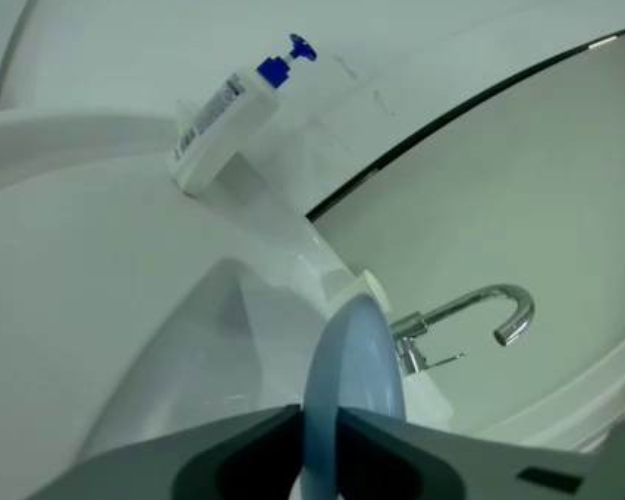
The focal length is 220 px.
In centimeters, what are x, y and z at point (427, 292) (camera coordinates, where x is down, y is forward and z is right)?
(10.6, 54.9, 31.2)

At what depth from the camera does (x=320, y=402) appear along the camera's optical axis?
0.278 feet

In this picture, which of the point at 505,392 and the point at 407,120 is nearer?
the point at 407,120

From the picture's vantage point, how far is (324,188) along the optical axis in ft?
1.108

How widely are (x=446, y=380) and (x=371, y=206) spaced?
0.727 m

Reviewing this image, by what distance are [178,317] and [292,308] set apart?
0.150 meters

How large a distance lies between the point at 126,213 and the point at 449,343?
823mm

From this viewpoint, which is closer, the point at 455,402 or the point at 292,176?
the point at 292,176

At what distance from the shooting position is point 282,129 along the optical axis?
1.020 feet

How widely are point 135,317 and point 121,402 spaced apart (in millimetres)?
55

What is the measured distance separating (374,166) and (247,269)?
35.6 cm

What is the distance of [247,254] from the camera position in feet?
0.868

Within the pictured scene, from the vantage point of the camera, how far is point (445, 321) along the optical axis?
577mm

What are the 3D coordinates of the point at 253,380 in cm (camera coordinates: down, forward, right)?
(17.4, 25.9, -8.3)

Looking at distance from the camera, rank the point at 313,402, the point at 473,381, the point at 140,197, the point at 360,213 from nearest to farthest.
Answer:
the point at 313,402 → the point at 140,197 → the point at 360,213 → the point at 473,381

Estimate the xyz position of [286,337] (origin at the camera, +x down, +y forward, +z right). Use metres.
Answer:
(0.121, 0.289, -0.037)

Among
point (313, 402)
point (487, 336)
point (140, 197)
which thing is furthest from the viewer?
point (487, 336)

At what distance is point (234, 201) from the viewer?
0.304 meters

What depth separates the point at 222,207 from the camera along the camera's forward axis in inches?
10.88

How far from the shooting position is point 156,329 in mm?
122

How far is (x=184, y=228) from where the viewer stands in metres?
0.204

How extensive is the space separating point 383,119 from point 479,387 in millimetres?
1046
